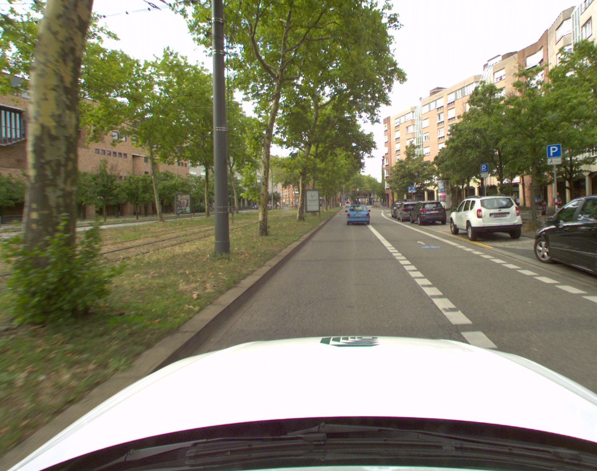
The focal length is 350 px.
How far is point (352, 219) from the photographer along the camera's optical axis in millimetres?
22833

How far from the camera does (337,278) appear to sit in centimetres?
707

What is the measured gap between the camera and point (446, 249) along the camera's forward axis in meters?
10.4

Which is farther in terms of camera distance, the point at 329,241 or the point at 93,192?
the point at 93,192

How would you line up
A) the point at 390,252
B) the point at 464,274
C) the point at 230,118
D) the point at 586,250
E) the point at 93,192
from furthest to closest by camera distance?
1. the point at 93,192
2. the point at 390,252
3. the point at 230,118
4. the point at 464,274
5. the point at 586,250

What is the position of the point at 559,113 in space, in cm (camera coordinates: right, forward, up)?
(976, 1157, 447)

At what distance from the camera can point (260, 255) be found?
9.14 meters

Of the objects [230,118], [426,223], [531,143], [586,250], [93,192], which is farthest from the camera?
[93,192]

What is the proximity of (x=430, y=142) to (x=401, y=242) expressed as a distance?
5663cm

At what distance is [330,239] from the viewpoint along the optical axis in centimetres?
1437

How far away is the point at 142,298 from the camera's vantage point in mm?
5181

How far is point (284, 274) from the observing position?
7.73 metres

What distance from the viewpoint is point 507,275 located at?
21.7 ft

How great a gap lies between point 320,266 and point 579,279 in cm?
531

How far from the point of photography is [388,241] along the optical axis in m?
13.2

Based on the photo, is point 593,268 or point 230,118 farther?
point 230,118

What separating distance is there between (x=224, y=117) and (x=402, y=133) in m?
70.0

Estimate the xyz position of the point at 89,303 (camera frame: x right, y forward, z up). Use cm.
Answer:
(-249, 474, -79)

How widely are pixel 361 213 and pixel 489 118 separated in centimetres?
1062

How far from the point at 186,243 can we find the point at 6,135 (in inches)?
2214

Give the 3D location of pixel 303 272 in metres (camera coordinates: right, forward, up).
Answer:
(0.16, 7.94, -0.80)

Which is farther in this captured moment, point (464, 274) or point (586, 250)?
point (464, 274)

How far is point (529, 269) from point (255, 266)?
5917 millimetres
